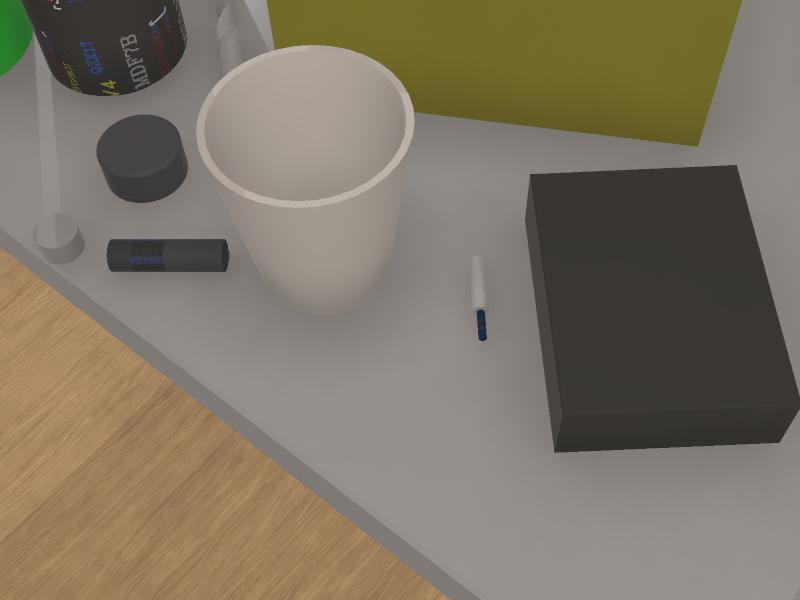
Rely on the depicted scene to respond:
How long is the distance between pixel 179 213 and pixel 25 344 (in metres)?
0.91

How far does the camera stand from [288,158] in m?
0.46

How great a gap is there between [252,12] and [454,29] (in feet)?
0.45

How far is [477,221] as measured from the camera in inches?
19.05

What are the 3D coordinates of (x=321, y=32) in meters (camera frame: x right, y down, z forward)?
(-0.035, -0.121, 0.490)

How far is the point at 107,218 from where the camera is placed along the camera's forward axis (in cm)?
49.0

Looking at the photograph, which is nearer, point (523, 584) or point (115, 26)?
point (523, 584)

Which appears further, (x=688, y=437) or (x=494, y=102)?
(x=494, y=102)

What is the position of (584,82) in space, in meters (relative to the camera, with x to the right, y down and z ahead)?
(0.083, -0.097, 0.485)

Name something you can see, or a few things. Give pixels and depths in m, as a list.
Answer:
- battery (168, 255): 0.462 m
- box (655, 311): 0.417 m

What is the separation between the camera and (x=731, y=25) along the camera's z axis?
1.455ft

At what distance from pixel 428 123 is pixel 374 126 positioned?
3.40 inches

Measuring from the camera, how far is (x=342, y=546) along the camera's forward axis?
1173 millimetres

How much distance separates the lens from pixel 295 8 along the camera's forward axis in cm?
48.0

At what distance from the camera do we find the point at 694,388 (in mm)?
398

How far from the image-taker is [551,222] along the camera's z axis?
1.449 ft

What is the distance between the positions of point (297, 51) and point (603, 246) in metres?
0.14

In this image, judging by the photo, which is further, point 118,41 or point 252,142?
point 118,41
